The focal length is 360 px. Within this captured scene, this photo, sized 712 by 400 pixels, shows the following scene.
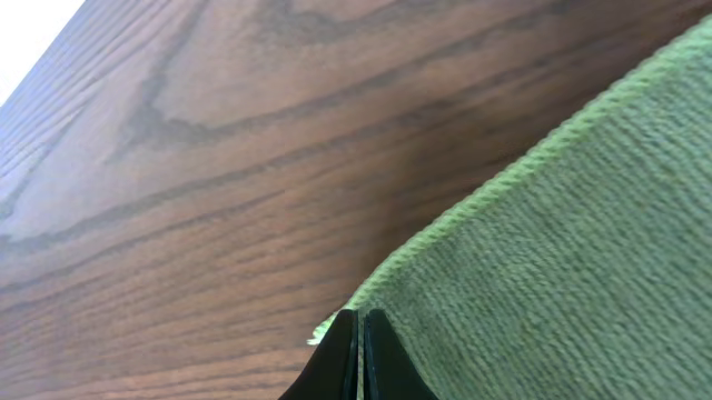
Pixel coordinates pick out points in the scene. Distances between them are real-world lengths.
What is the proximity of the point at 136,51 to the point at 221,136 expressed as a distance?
0.271 ft

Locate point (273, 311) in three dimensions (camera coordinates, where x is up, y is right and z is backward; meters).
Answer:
(-0.037, -0.029, -0.120)

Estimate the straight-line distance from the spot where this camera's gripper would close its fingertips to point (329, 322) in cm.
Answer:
1.5

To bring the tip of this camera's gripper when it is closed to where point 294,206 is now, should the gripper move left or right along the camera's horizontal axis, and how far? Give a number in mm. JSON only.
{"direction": "left", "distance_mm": 20}

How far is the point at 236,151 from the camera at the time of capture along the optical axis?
0.437ft

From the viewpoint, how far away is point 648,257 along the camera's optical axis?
69 mm

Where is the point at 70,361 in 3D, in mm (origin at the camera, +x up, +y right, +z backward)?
(-86, -154, -190)

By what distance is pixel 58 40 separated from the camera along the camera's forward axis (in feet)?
0.737

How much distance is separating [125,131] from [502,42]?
0.571 feet

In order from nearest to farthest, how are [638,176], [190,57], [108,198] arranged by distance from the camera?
[638,176]
[190,57]
[108,198]

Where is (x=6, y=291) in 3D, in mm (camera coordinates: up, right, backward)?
(-62, -241, -244)

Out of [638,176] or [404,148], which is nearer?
[638,176]

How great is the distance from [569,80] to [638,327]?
0.173 feet

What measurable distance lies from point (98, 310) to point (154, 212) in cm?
6.7

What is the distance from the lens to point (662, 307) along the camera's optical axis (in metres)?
0.068

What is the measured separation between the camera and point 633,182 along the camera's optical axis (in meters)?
0.071

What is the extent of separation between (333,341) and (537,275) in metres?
0.047

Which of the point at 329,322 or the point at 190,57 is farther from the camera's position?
the point at 190,57

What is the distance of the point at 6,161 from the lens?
25.9cm

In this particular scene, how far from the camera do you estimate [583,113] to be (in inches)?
3.00

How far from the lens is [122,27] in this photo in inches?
7.22

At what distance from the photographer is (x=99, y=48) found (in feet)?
0.639

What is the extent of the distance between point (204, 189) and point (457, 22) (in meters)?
0.108

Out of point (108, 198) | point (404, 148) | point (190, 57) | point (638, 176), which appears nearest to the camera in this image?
point (638, 176)

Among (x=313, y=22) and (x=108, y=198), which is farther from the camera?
(x=108, y=198)

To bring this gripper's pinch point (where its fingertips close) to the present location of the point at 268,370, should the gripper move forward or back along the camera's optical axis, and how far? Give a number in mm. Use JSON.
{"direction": "forward", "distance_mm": 24}

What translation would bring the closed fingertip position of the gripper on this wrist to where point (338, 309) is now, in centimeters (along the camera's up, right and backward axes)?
(0.2, -0.5, -1.1)
